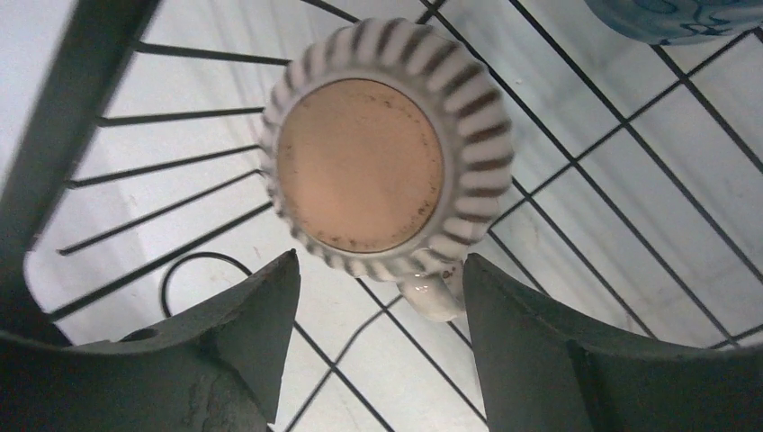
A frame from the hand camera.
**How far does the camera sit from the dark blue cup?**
13.2 centimetres.

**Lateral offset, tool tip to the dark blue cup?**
Right by 9.5 centimetres.

